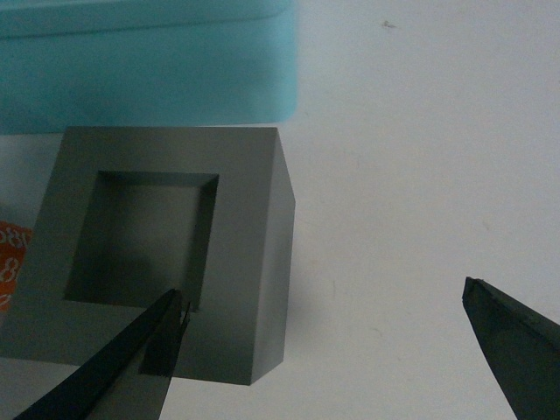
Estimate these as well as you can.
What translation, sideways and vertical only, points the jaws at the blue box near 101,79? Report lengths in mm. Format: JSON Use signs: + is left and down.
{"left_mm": 103, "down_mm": -40}
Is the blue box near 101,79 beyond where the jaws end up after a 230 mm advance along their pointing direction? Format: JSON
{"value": false}
